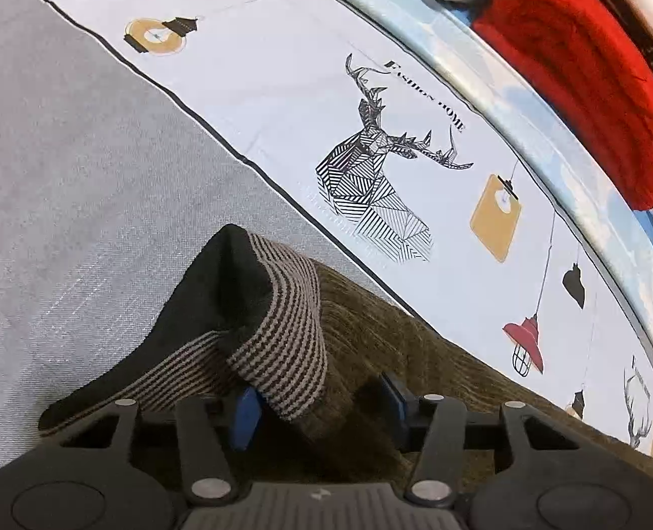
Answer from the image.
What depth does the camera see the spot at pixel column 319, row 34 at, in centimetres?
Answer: 40.3
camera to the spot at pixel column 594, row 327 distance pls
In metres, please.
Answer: 0.461
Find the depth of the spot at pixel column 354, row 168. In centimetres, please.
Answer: 34.1
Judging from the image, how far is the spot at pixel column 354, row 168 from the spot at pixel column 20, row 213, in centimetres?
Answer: 28.3
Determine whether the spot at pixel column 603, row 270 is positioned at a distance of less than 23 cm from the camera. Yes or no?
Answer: no
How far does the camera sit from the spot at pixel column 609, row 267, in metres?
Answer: 0.545
